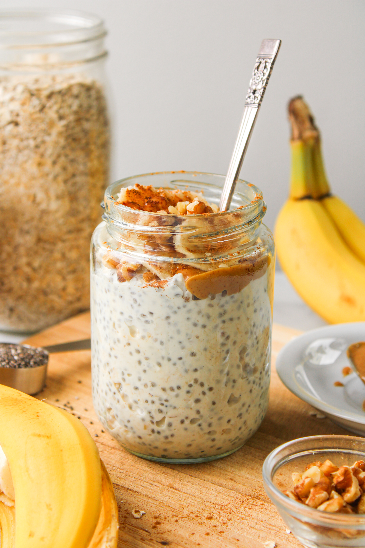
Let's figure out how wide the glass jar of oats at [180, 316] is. 3.1 in
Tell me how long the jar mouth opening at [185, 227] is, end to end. 2.7 in
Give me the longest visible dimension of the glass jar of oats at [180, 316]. 5.1 in
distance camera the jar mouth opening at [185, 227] 14.0 in
